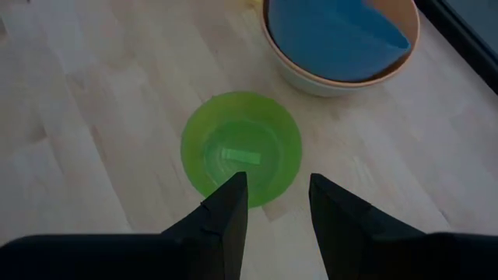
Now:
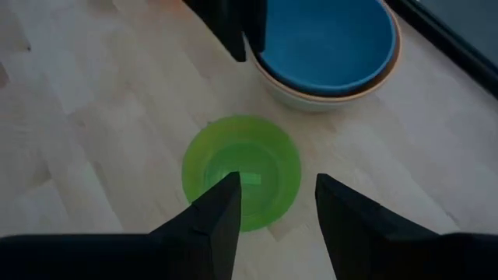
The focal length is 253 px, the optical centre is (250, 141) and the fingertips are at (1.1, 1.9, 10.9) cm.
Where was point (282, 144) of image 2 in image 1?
[284, 125]
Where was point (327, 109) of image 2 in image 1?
[335, 94]
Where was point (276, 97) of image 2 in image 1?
[284, 76]
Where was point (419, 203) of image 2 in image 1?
[414, 198]
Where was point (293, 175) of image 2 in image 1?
[293, 157]
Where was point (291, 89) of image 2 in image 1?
[300, 68]
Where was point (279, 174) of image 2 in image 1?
[279, 155]
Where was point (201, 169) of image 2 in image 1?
[201, 144]
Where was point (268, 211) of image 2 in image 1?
[264, 191]
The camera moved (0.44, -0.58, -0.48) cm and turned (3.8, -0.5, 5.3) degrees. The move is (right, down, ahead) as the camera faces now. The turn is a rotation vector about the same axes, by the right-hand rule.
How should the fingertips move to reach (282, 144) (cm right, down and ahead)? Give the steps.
Match in image 1: (284, 125)
Lens distortion: small
Without the rotation = (284, 125) rotated by (-3.8, 0.5, -5.3) degrees = (285, 139)
Disparity in y = 139 - 144 = -5 px, too small to triangulate
Depth by eye ≈ 29.1 cm
Right of the camera = (x - centre x) × depth / focal length = (282 - 250) × 29.1 / 253 = 3.7 cm
Down from the camera = (y - centre y) × depth / focal length = (144 - 141) × 29.1 / 253 = 0.3 cm
From the fingertips = (right, down, depth) - fingertips = (3.7, 0.3, 29.1) - (1.1, 1.9, 10.9) = (2.6, -1.6, 18.2) cm
Between the fingers? no
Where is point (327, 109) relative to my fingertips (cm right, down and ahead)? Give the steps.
Match in image 1: (335, 94)
Lens distortion: small
Without the rotation = (335, 94) rotated by (-3.8, 0.5, -5.3) degrees = (333, 103)
Disparity in x = 333 - 327 = 6 px, too small to triangulate
Depth by eye ≈ 27.6 cm
Right of the camera = (x - centre x) × depth / focal length = (327 - 250) × 27.6 / 253 = 8.4 cm
Down from the camera = (y - centre y) × depth / focal length = (109 - 141) × 27.6 / 253 = -3.5 cm
From the fingertips = (right, down, depth) - fingertips = (8.4, -3.5, 27.6) - (1.1, 1.9, 10.9) = (7.3, -5.4, 16.7) cm
Between the fingers? no
